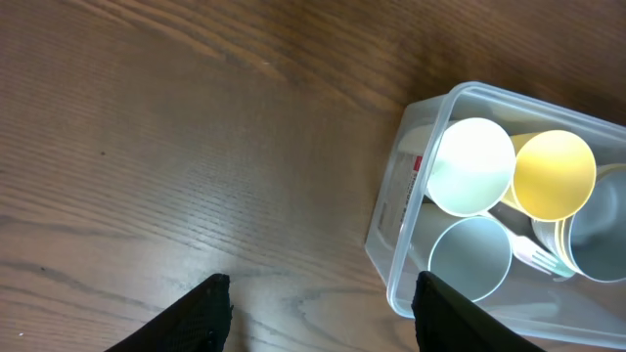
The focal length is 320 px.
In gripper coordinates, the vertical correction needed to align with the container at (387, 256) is 0.104 metres down.
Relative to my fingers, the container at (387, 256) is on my right.
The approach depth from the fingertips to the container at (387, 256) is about 0.139 metres.
